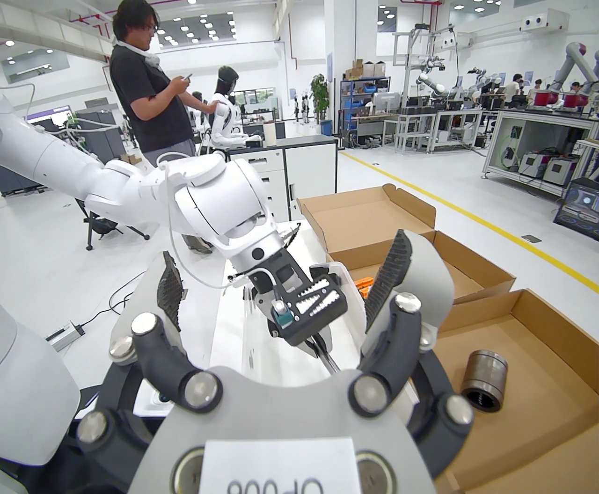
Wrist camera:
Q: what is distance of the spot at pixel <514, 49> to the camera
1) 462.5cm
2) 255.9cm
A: 1
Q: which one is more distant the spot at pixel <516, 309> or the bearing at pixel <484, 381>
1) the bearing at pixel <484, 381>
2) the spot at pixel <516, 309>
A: 2
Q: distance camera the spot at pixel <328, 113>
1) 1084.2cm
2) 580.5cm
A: 2
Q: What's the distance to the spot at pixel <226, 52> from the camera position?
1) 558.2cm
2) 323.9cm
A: 1
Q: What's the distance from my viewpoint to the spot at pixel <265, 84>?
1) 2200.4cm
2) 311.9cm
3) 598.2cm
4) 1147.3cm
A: 3
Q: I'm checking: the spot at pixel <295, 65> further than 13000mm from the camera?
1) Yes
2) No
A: 2
